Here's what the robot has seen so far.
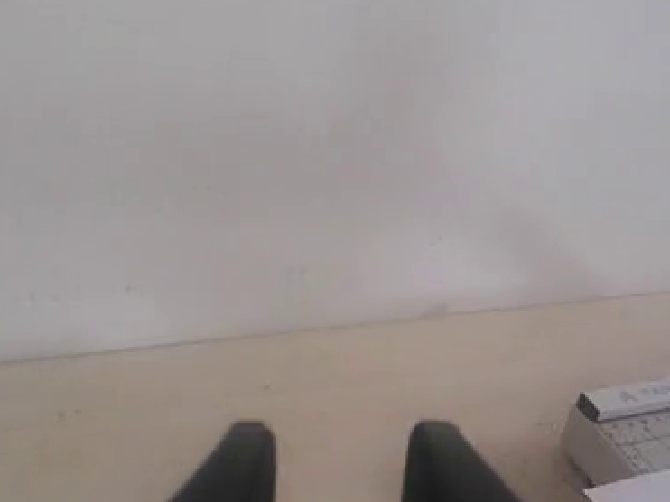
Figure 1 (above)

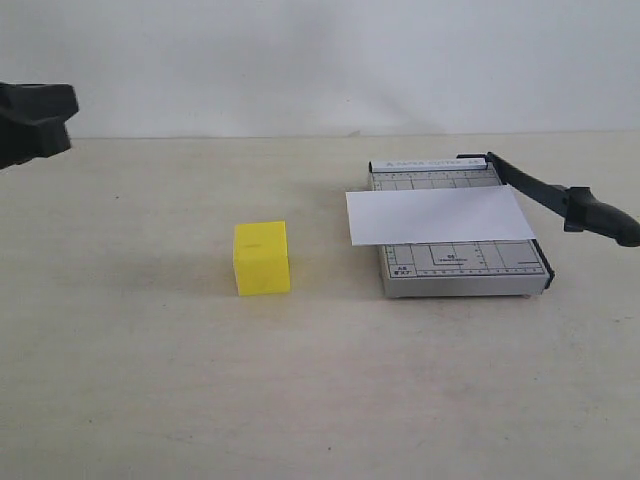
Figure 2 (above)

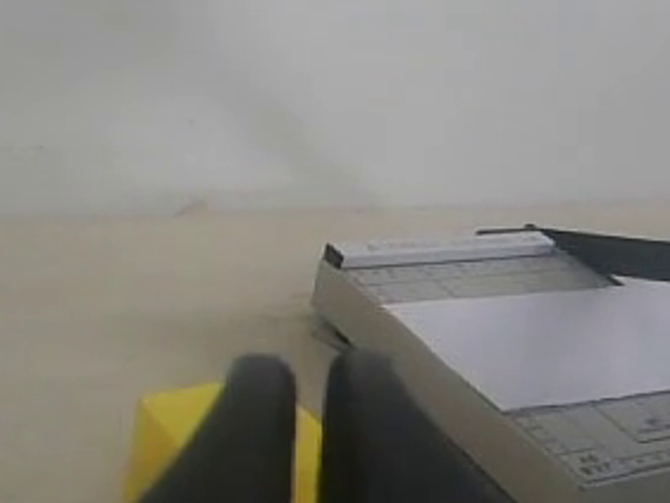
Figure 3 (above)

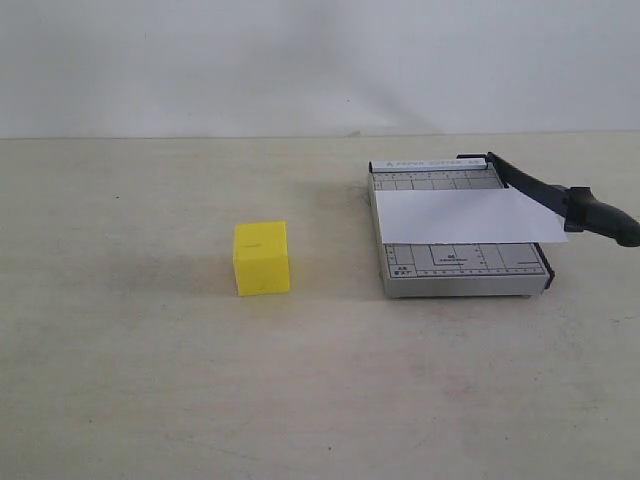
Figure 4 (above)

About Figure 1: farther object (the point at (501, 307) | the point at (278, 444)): the point at (501, 307)
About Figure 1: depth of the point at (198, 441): 49.8 cm
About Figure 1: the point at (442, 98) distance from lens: 54.2 cm
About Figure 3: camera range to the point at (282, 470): 9.3 cm
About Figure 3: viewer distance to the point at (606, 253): 72.8 cm
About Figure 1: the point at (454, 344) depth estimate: 61.4 cm
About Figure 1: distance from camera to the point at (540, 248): 64.0 cm
